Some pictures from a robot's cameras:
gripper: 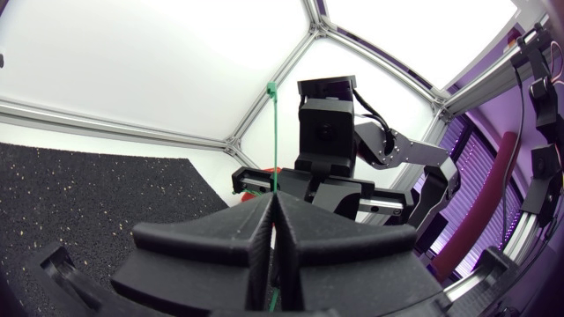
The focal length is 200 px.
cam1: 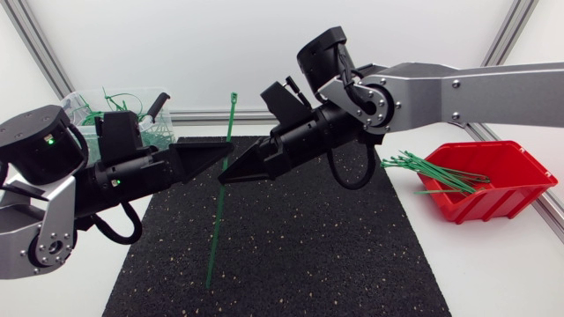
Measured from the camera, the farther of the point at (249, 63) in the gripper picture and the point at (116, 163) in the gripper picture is the point at (249, 63) in the gripper picture.
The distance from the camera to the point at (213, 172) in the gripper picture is 26.0 inches.
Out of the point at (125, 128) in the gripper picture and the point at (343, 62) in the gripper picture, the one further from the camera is the point at (343, 62) in the gripper picture.
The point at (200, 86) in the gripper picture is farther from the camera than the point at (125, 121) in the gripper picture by 6.8 inches.
